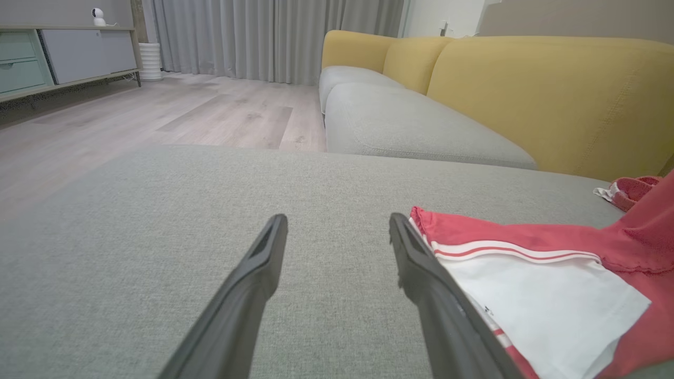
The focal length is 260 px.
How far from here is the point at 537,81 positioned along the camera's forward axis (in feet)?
2.590

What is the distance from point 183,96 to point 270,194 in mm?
2530

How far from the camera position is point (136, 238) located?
23.1 cm

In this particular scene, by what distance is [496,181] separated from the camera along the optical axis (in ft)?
1.367

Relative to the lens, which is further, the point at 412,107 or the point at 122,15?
the point at 122,15

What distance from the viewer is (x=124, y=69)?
2.157m

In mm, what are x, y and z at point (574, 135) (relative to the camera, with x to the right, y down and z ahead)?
(638, -177, 666)

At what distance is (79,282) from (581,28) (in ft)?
5.203

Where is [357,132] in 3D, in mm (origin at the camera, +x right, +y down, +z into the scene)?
(59, -194, 728)

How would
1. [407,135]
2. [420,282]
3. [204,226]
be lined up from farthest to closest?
[407,135] > [204,226] > [420,282]

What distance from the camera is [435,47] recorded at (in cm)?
156.5

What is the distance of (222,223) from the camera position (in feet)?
0.840

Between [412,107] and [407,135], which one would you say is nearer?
[407,135]

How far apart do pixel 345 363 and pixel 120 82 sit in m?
3.464

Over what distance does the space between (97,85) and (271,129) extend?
199.1cm

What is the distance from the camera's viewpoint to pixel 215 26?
3.153 metres

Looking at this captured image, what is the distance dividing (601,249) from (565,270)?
2.14 inches

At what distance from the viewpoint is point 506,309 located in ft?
0.641

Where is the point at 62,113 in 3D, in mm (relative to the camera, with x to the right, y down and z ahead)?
(-1784, -569, 1574)

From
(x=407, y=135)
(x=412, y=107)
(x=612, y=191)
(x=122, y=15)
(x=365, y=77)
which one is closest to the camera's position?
(x=612, y=191)

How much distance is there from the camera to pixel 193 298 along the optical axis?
0.188 meters

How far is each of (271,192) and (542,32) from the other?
1536mm

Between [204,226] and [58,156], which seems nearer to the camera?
[204,226]
